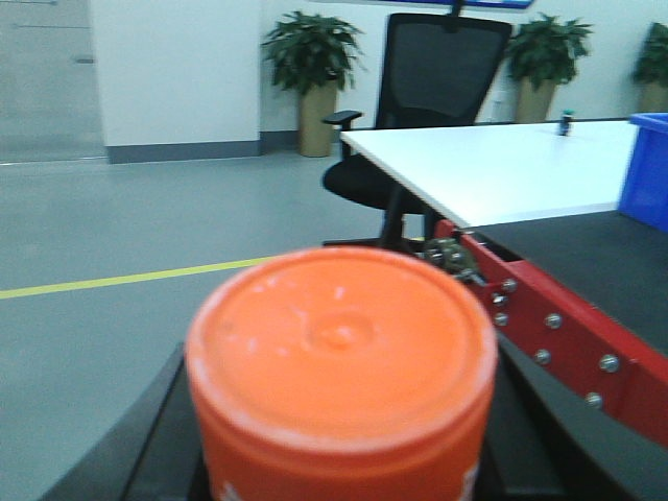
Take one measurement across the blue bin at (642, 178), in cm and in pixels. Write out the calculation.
True size ≈ 18.9 cm
Opposite edges: (642, 114), (642, 222)
Size in pixels = 222 - 114 = 108 px
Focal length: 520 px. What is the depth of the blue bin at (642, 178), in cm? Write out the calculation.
Depth = focal length · true size / size in pixels = 520 · 18.9 / 108 = 91.0 cm
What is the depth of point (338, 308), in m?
0.086
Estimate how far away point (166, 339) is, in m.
1.912
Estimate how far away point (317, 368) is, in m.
0.076
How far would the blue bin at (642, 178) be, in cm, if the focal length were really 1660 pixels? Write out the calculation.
Depth = focal length · true size / size in pixels = 1660 · 18.9 / 108 = 290.5 cm
